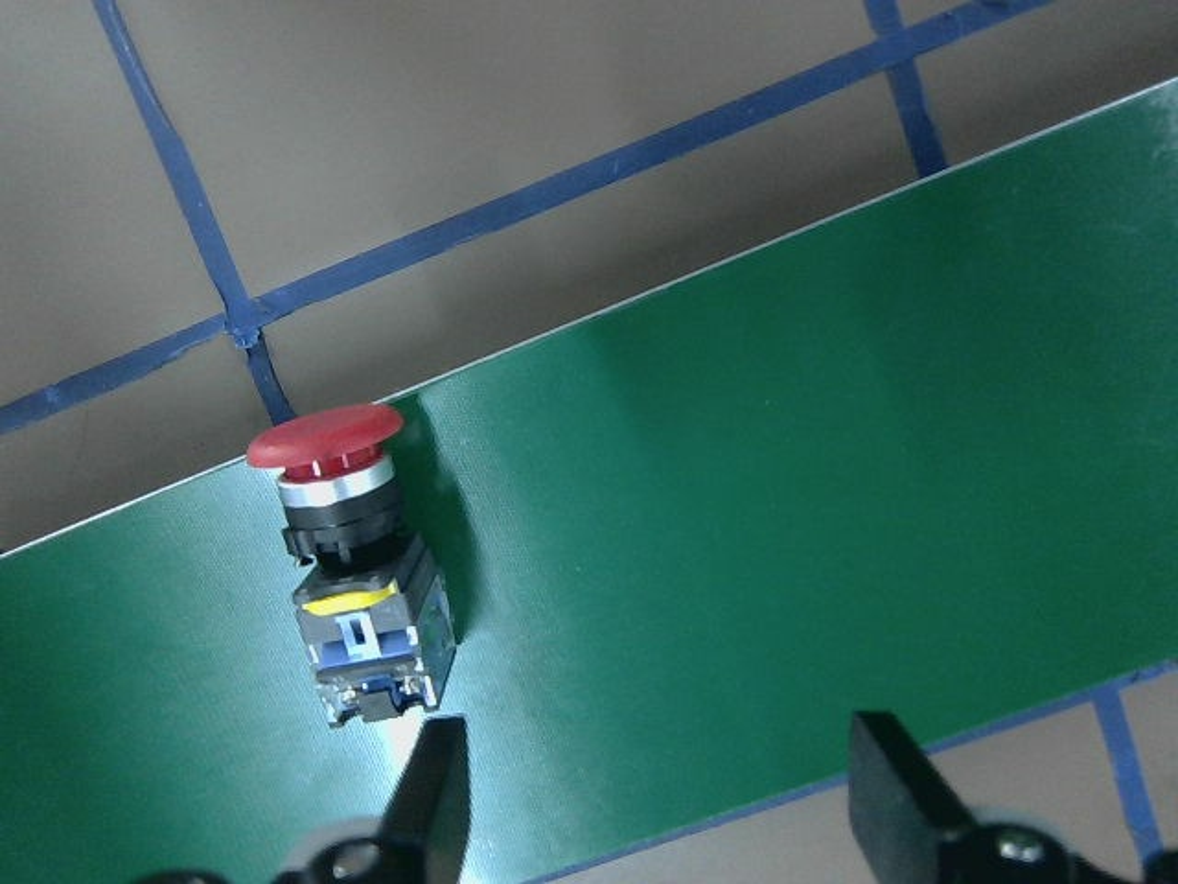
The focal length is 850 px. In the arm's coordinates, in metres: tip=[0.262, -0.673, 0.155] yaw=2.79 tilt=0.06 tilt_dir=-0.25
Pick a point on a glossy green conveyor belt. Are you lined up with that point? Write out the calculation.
Glossy green conveyor belt: pixel (856, 468)
Where the gripper would land: (653, 619)
Offset right in the picture ~ 0.057 m
Offset up in the picture ~ 0.043 m
Picture right, in the arm's axes = (cos(yaw), sin(yaw)) = (cos(2.79), sin(2.79)) = (-0.939, 0.344)
Picture up, in the arm's axes = (-sin(yaw), cos(yaw)) = (-0.344, -0.939)
Move = offset right * picture right + offset up * picture up = 0.057 * (-0.939, 0.344) + 0.043 * (-0.344, -0.939) = (-0.068, -0.021) m
Target = tip + move = (0.262, -0.673) + (-0.068, -0.021) = (0.194, -0.694) m
Length of the move = sqrt((-0.068)**2 + (-0.021)**2) = 0.071 m
Lined up (within 0.02 m)? 0.071 >= 0.02, so no
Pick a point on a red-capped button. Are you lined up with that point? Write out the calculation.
Red-capped button: pixel (328, 442)
Where the gripper would land: (653, 619)
Offset right in the picture ~ -0.082 m
Offset up in the picture ~ 0.054 m
Picture right, in the arm's axes = (cos(yaw), sin(yaw)) = (cos(2.79), sin(2.79)) = (-0.939, 0.344)
Picture up, in the arm's axes = (-sin(yaw), cos(yaw)) = (-0.344, -0.939)
Move = offset right * picture right + offset up * picture up = -0.082 * (-0.939, 0.344) + 0.054 * (-0.344, -0.939) = (0.058, -0.079) m
Target = tip + move = (0.262, -0.673) + (0.058, -0.079) = (0.320, -0.752) m
Length of the move = sqrt(0.058**2 + (-0.079)**2) = 0.098 m
Lined up (within 0.02 m)? 0.098 >= 0.02, so no
